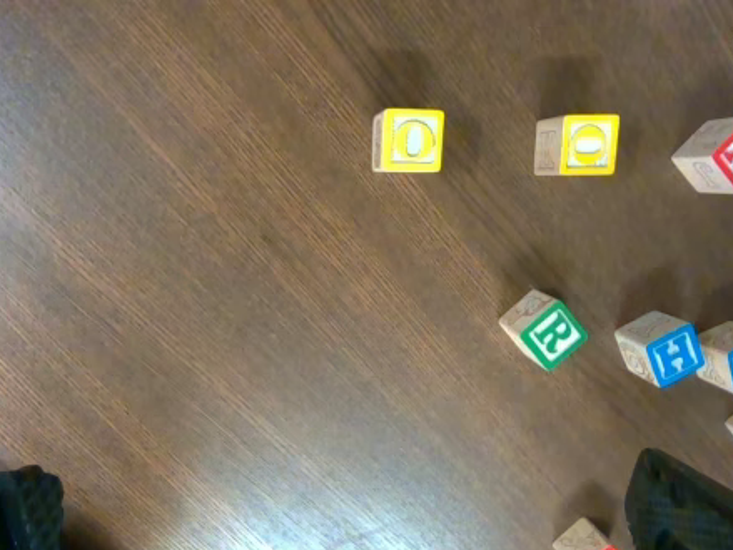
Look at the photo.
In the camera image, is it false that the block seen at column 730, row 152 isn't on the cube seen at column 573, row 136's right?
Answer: Yes.
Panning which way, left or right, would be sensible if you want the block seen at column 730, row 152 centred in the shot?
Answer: Right.
